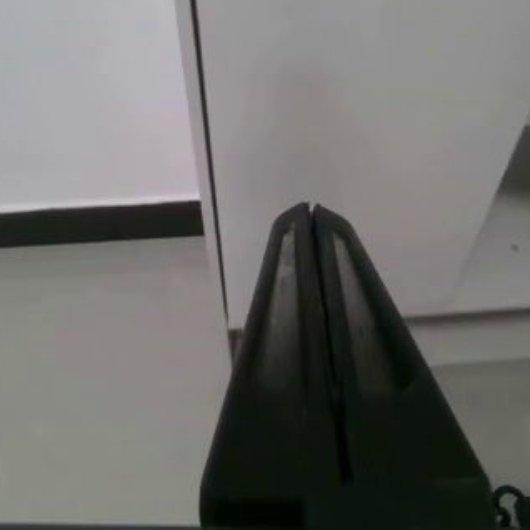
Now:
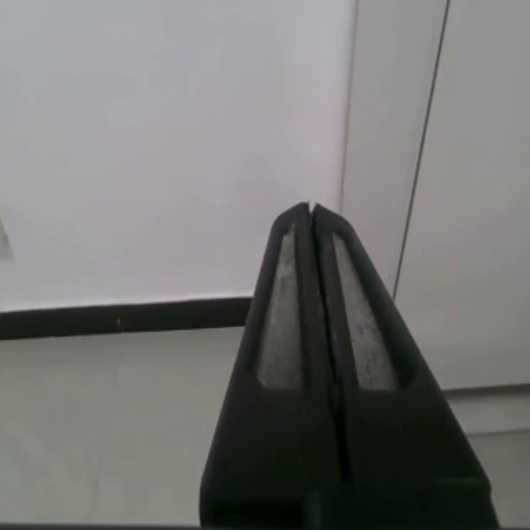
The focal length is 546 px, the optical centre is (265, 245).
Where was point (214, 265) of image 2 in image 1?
[53, 165]
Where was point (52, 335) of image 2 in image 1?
out of view
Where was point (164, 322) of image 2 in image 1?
[6, 238]
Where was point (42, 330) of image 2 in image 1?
out of view
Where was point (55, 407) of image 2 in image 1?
out of view
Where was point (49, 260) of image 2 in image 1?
out of view
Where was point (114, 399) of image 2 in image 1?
out of view
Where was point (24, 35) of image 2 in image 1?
out of view
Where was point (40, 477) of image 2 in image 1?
out of view
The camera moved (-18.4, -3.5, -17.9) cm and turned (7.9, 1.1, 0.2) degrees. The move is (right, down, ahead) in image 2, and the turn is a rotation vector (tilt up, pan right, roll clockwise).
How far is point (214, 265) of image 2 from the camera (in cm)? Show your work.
Match in image 1: (53, 165)
Lens distortion: small
With the camera's turn undone = (53, 165) rotated by (-7.9, -1.1, -0.2) degrees = (43, 241)
Disparity in x = 43 − 214 = -171 px
Pixels from centre = 43 − 265 = -222 px
Depth = (focal length × move right − pixels from centre × move ahead) ÷ disparity = (546 × (-18.4) − (-222) × (-17.9)) ÷ (-171) = (-10046.4 − 3973.8) ÷ (-171) = -14020.2 ÷ (-171) = 82.0 cm
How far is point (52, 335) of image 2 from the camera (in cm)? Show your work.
Match in image 1: out of view, so can't triangulate
Estimated depth ≈ 85.5 cm
